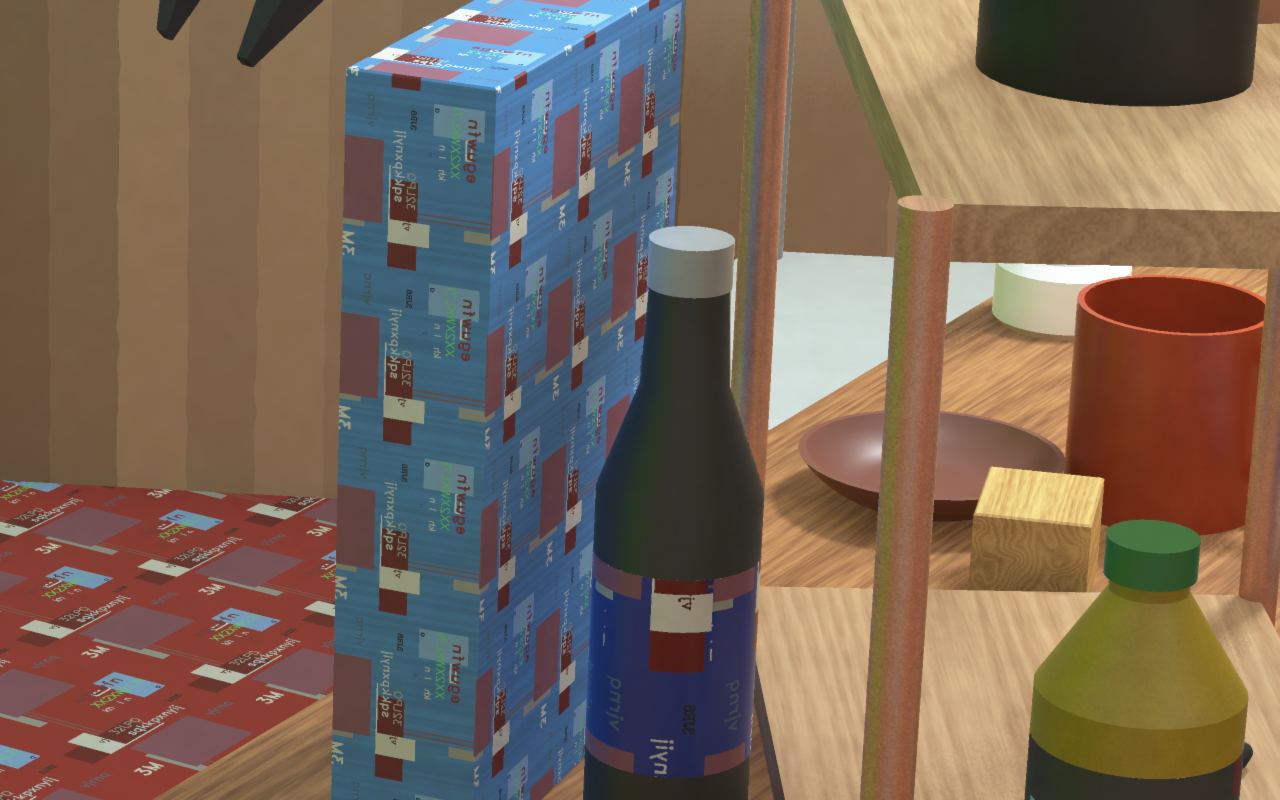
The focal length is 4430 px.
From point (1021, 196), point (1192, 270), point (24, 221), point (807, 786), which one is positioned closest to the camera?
point (1021, 196)

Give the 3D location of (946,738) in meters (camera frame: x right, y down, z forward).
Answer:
(0.116, 0.128, 1.675)

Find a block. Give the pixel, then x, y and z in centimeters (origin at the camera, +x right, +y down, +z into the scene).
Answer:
[1036, 532], at (16.4, 5.5, 183.2)

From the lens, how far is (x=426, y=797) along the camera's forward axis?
158.6 cm

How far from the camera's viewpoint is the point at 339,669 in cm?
158.4

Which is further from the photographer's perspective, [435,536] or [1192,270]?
[1192,270]

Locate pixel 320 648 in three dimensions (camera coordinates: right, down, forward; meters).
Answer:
(-0.282, 0.219, 3.908)

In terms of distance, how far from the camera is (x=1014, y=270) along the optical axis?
2198 mm

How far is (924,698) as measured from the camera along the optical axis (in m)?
1.711

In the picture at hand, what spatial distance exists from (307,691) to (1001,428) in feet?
6.160

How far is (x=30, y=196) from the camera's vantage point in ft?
13.724

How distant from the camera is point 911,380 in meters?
1.265

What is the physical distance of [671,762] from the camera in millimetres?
1571

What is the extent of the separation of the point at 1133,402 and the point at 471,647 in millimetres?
465

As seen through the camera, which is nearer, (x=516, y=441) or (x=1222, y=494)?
(x=516, y=441)

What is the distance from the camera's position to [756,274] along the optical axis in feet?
5.788

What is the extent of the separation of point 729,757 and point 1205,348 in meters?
0.423

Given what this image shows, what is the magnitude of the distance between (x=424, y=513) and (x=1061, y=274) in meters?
0.703
